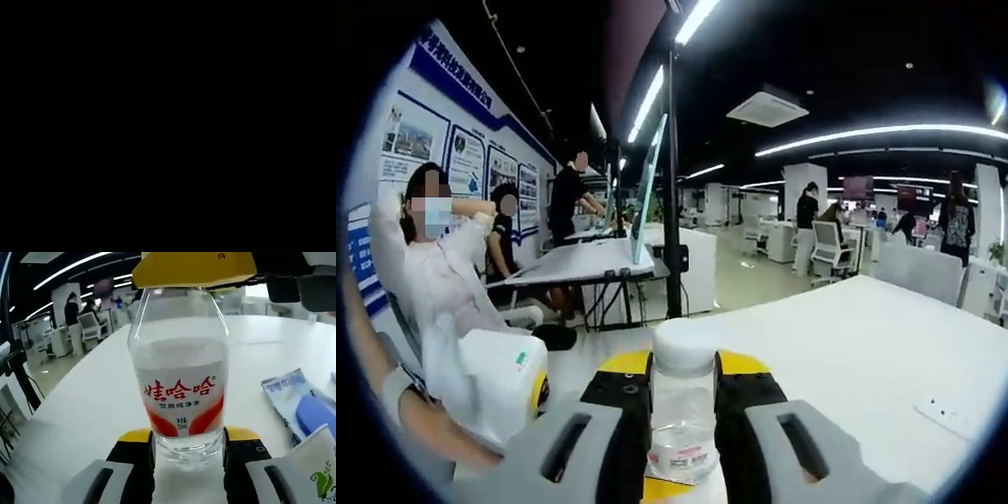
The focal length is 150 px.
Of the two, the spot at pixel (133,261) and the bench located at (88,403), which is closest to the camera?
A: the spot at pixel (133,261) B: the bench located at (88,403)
B
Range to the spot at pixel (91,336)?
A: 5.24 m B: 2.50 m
B
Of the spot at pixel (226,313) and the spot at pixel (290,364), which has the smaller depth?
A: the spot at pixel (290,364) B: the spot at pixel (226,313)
A
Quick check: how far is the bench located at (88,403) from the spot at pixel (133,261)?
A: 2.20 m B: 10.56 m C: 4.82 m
C
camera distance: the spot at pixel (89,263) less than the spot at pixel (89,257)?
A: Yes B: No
B
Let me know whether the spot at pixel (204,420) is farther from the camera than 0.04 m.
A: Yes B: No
A
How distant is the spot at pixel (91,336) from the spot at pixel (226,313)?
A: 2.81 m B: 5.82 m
A
